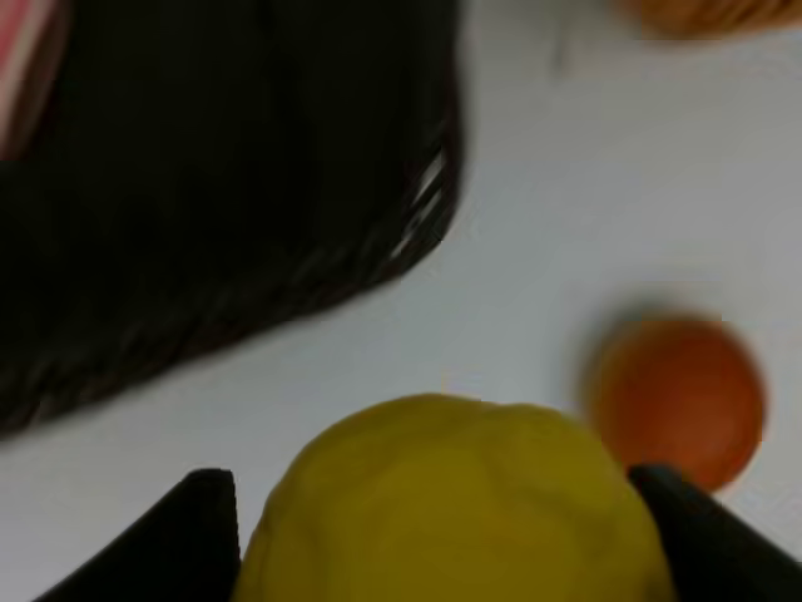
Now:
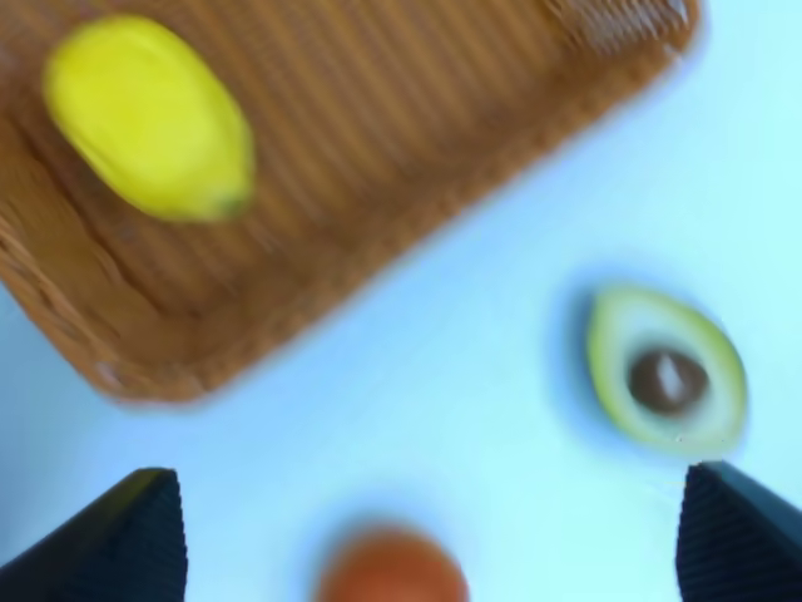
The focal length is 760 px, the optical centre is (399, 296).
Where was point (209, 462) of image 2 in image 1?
[578, 174]
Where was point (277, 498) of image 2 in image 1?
[629, 239]
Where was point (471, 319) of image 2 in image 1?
out of view
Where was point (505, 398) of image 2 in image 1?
out of view
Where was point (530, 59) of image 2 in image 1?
out of view
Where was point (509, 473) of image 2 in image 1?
out of view
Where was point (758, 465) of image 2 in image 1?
out of view
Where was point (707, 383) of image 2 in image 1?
out of view
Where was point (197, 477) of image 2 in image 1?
[562, 184]
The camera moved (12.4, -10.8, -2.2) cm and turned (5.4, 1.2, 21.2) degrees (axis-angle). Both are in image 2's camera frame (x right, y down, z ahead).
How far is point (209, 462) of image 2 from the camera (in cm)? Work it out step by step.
Same point in image 1: (578, 174)
Lens distortion: small
Without the rotation = (578, 174) rotated by (-5.4, -1.2, -21.2) degrees = (517, 193)
Disparity in x = 517 - 209 = 308 px
Pixels from centre = 517 - 399 = 118 px
Depth = (focal length · move right - pixels from centre · move ahead) / disparity = (760 · 12.4 - 118 · (-2.2)) / 308 = (9424 - (-259.6)) / 308 = 9683.6 / 308 = 31.4 cm
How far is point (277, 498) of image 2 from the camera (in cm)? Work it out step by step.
Same point in image 1: (629, 239)
Lens distortion: small
Without the rotation = (629, 239) rotated by (-5.4, -1.2, -21.2) degrees = (588, 234)
Disparity in x = 588 - 277 = 311 px
Pixels from centre = 588 - 399 = 189 px
Depth = (focal length · move right - pixels from centre · move ahead) / disparity = (760 · 12.4 - 189 · (-2.2)) / 311 = (9424 - (-415.8)) / 311 = 9839.8 / 311 = 31.6 cm
